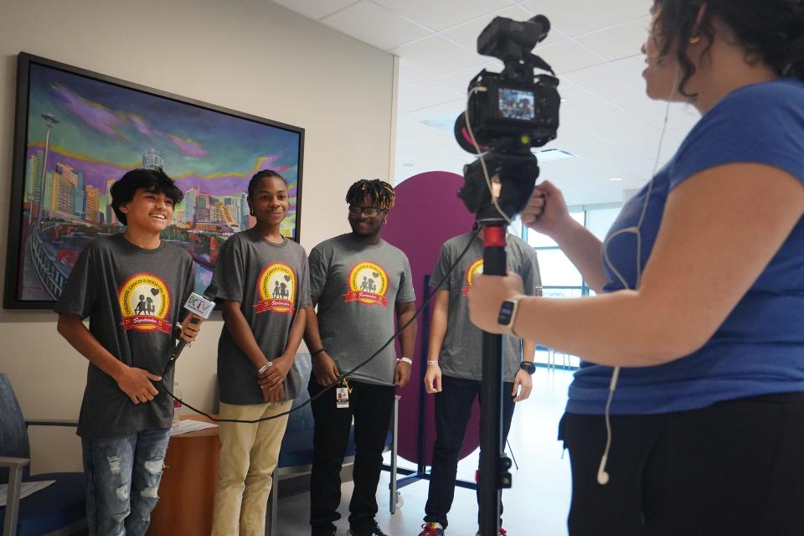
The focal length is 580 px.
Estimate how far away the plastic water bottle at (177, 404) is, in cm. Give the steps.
Edge pixels: (177, 381), (177, 425)
Real size ≈ 19.8 cm
Apparent size = 425 - 381 = 44 px
Depth = focal length · real size / apparent size = 580 · 19.8 / 44 = 261.0 cm
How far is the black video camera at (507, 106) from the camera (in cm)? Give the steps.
Edge pixels: (536, 15), (482, 218)
Real size ≈ 31.3 cm
Apparent size = √((536 - 482)² + (218 - 15)²) = 210 px
Depth = focal length · real size / apparent size = 580 · 31.3 / 210 = 86.4 cm
